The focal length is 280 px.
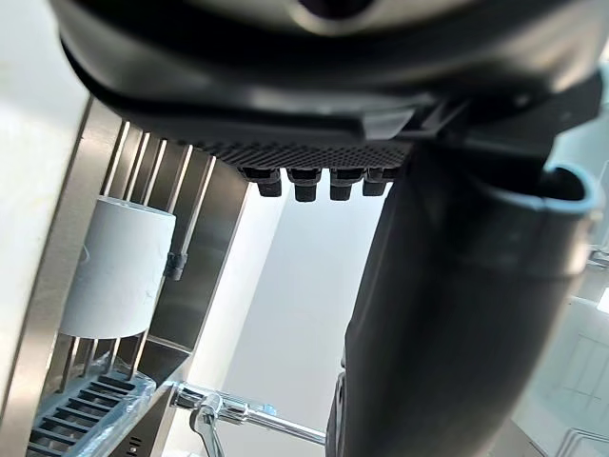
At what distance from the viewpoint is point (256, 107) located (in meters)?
0.047

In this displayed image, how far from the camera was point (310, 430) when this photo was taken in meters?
0.521

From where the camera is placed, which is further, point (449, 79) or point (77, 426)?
point (77, 426)

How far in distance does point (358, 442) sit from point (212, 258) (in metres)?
0.469

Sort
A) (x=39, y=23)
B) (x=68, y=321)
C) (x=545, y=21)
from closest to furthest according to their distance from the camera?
(x=545, y=21)
(x=39, y=23)
(x=68, y=321)

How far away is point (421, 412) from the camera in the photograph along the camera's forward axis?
55 mm

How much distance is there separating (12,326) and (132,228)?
114 millimetres

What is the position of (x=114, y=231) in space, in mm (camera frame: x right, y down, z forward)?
(-166, -10, 230)

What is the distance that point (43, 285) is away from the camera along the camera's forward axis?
148 mm

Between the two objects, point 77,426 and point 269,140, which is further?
point 77,426

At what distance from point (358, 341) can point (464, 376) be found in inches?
0.89

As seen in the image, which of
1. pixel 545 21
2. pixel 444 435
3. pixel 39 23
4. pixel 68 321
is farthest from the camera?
pixel 68 321

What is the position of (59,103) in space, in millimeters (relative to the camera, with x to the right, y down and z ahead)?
(-113, -61, 121)

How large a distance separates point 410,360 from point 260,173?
10.7cm

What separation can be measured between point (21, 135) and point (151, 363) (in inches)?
16.91

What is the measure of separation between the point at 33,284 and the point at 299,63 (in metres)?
0.180

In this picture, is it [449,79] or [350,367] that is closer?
[449,79]

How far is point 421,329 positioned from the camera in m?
0.051

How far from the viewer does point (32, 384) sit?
0.162 m

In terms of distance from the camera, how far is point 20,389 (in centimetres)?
15.4

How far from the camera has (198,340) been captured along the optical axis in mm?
506

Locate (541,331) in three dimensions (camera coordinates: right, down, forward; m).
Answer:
(0.037, 0.014, 0.047)

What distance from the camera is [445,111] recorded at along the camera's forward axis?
1.85 inches
